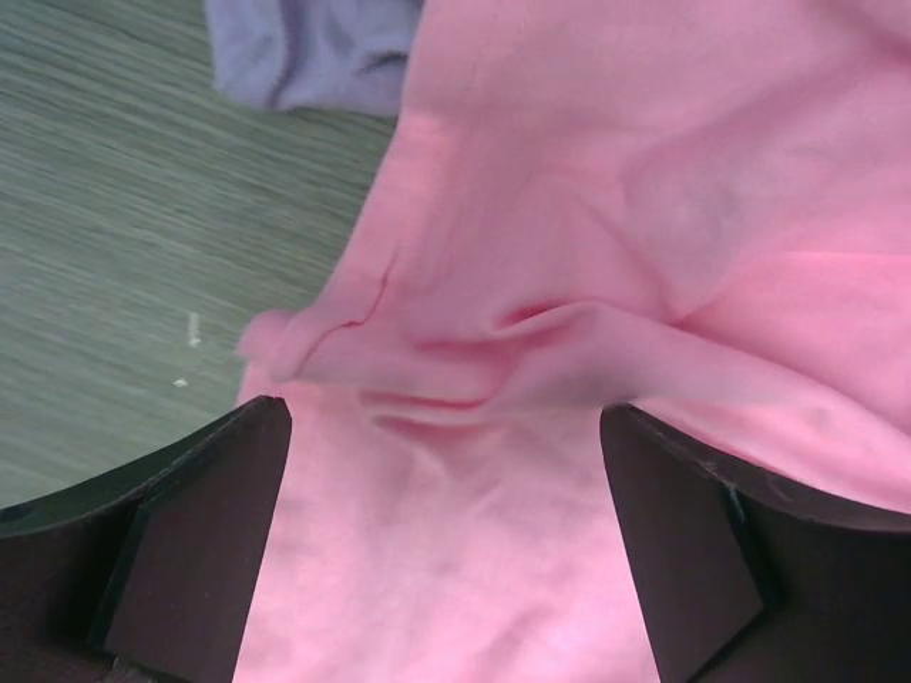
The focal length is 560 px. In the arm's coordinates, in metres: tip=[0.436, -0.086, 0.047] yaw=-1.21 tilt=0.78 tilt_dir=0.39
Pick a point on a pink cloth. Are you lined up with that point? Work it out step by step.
Pink cloth: pixel (644, 202)
Where the gripper would land if it went straight down: (445, 407)
Offset right in the image ≈ 0.052 m
Offset up in the image ≈ 0.055 m
Image right, in the arm's axes = (cos(yaw), sin(yaw)) = (cos(-1.21), sin(-1.21)) = (0.353, -0.936)
Image up, in the arm's axes = (-sin(yaw), cos(yaw)) = (0.936, 0.353)
Move = offset right * image right + offset up * image up = 0.052 * (0.353, -0.936) + 0.055 * (0.936, 0.353) = (0.070, -0.029) m
New position = tip + move = (0.436, -0.086) + (0.070, -0.029) = (0.506, -0.115) m
Distance to move = sqrt(0.070^2 + (-0.029)^2) = 0.076 m
Lined up (within 0.02 m)? 0.076 >= 0.02, so no
